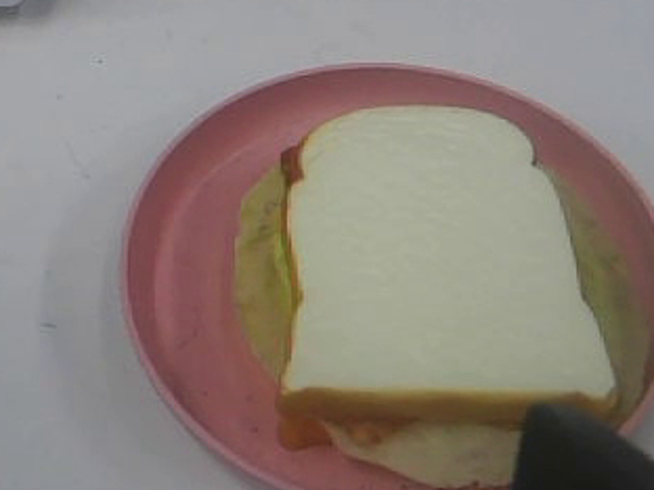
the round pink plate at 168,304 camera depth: 16.3 inches.
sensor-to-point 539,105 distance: 18.2 inches.
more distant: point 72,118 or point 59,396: Point 72,118.
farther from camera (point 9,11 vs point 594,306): Point 9,11.
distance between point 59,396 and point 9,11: 9.2 inches.
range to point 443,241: 15.0 inches.
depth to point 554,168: 18.1 inches.
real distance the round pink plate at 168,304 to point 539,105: 7.2 inches.
